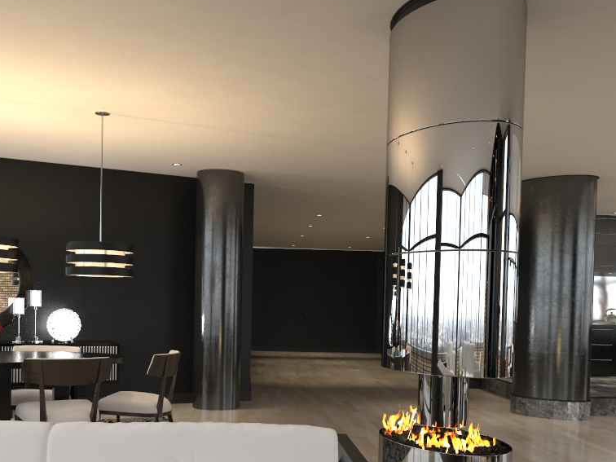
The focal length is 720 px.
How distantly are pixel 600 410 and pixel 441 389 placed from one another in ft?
18.6

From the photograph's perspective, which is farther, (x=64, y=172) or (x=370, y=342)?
(x=370, y=342)

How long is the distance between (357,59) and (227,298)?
4144 millimetres

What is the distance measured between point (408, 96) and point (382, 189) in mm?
5763

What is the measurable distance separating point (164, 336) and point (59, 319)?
4.65 ft

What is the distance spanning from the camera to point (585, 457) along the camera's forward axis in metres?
5.88

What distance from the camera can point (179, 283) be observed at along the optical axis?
339 inches

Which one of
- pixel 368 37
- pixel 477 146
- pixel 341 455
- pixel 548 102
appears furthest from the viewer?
pixel 548 102

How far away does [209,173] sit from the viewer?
828 centimetres

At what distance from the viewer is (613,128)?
619 cm

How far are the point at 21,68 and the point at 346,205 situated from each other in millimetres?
6607

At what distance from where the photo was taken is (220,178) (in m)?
8.25

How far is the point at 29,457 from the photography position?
2226 mm

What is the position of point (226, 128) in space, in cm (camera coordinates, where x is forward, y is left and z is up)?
(640, 71, 88)

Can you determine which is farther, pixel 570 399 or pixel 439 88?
pixel 570 399

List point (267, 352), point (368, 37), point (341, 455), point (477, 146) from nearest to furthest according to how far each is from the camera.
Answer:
1. point (341, 455)
2. point (477, 146)
3. point (368, 37)
4. point (267, 352)

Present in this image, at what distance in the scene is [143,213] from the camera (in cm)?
849

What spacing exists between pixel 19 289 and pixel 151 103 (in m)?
3.25

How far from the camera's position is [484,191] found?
339 centimetres

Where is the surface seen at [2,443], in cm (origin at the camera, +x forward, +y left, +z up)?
(223, 99, -68)

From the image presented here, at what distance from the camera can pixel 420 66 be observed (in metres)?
3.64

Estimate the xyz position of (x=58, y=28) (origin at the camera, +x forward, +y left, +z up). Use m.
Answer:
(4.19, 1.40, 1.13)

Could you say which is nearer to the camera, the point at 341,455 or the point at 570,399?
the point at 341,455
